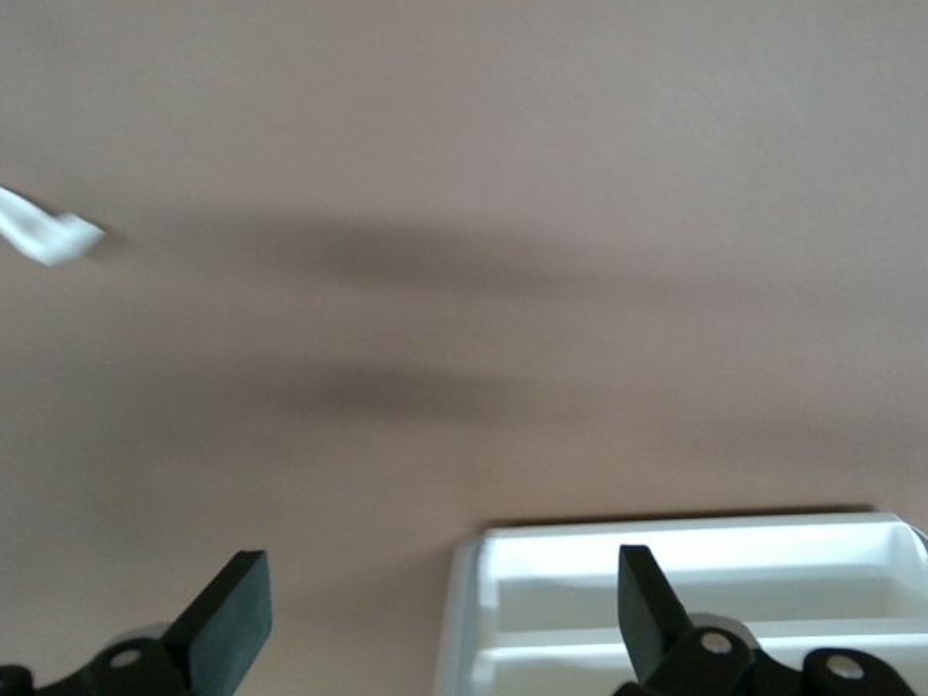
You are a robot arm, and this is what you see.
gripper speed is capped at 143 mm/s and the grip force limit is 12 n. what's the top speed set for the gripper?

the gripper speed is capped at 143 mm/s.

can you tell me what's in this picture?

a black two-fingered gripper is over a brownish-grey surface, with a white tray-like container at the bottom right and part of a small white object at the left edge.

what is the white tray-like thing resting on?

it's sitting on the plain brownish-grey surface.

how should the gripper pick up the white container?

grip it gently by one of its raised edges and keep it level as it lifts.

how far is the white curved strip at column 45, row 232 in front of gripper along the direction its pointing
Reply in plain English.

The white curved strip at column 45, row 232 lies ahead of the gripper tips, along the gripper axis, by 17.6 centimetres.

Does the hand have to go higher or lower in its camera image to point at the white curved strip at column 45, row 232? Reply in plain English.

Judging by the wrist camera, the tool tip reaches alignment with the white curved strip at column 45, row 232 by moving up.

